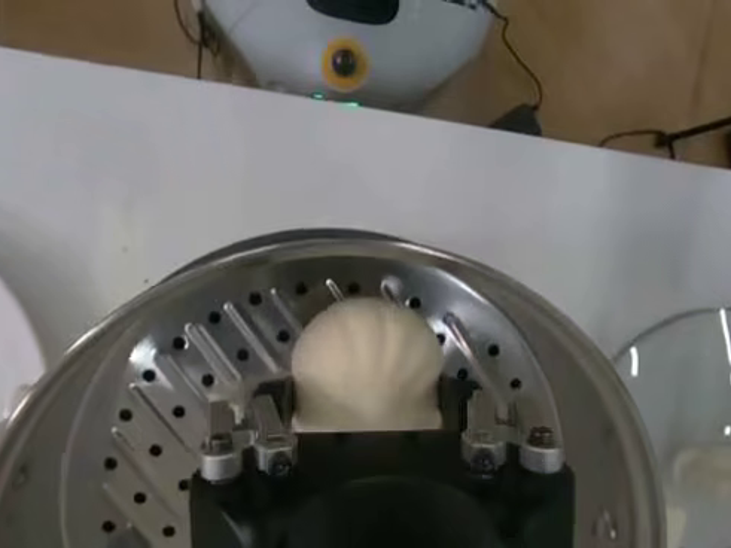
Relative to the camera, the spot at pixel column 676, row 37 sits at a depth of 126.4 cm.
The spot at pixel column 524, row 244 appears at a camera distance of 43.5 cm.
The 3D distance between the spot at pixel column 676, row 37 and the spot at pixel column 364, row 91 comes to 91.5 cm.
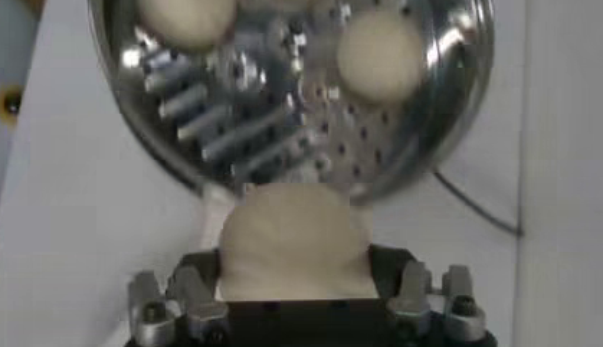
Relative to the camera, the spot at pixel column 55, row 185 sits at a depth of 48.1 cm.
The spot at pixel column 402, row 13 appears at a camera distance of 42.1 cm.
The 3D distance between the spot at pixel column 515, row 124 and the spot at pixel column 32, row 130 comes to 57.6 cm.
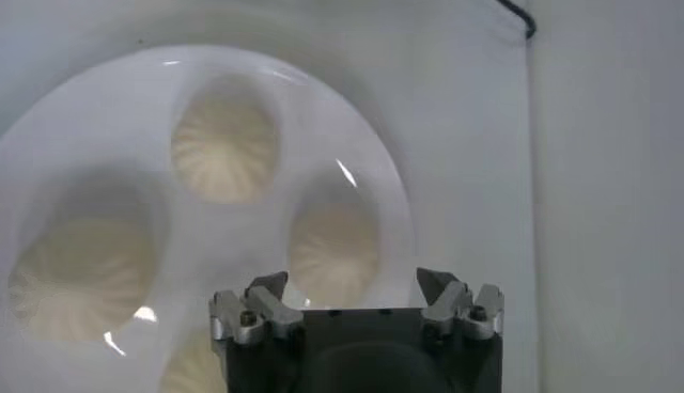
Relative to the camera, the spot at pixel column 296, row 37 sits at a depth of 31.8 cm.
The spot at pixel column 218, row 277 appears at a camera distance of 28.3 cm.
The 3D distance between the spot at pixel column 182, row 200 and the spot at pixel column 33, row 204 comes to 9.2 cm.
